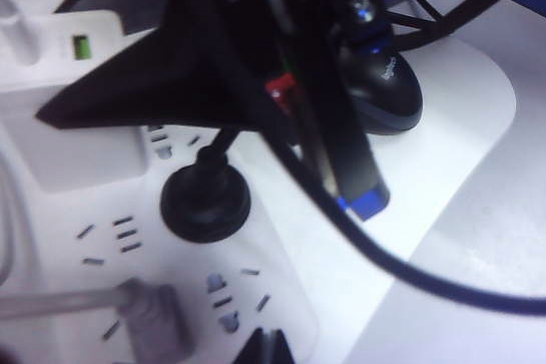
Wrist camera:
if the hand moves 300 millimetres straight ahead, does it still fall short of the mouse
No.

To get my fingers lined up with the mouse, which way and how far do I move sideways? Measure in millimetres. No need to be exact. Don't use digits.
Right by forty-six millimetres.

